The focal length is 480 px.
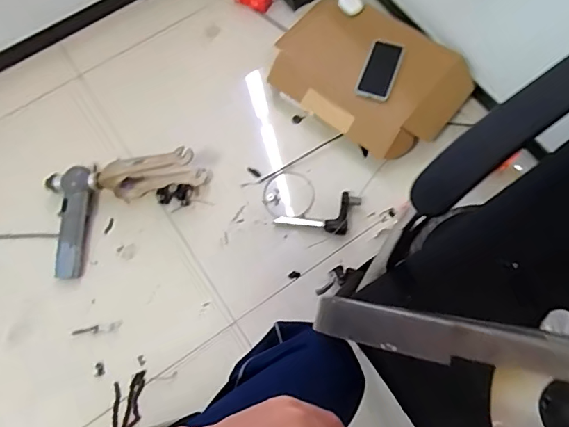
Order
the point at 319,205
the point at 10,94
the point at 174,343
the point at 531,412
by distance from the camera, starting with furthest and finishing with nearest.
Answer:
1. the point at 10,94
2. the point at 319,205
3. the point at 174,343
4. the point at 531,412

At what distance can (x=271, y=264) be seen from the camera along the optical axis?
108.2 cm

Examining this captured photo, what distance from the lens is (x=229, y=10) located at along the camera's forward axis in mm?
1341

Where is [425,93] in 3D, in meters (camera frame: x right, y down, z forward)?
(0.315, -0.267, 1.050)

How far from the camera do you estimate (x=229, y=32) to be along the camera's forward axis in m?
1.330

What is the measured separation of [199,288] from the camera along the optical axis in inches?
42.67

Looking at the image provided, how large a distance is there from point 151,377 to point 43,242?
1.349ft

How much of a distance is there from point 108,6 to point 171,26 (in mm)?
169

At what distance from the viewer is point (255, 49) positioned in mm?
1387

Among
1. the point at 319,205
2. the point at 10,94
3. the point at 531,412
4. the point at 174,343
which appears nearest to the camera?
the point at 531,412

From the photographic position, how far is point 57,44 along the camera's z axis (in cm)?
131.6

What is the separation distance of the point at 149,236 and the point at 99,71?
0.511 metres

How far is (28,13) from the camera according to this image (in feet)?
4.117

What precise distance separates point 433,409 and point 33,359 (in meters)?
0.863

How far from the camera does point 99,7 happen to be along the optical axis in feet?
4.387

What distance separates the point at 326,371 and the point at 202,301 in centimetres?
55.7

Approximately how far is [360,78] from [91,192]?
0.674 metres

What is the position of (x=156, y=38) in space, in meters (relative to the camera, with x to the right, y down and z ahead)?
(-0.345, -0.476, 1.347)

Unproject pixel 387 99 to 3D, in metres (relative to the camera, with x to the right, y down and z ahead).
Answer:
(0.236, -0.262, 1.086)

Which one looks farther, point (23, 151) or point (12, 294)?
point (23, 151)

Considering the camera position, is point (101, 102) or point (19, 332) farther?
point (101, 102)

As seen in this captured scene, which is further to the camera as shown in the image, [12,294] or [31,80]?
[31,80]

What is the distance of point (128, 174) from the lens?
1.097 metres
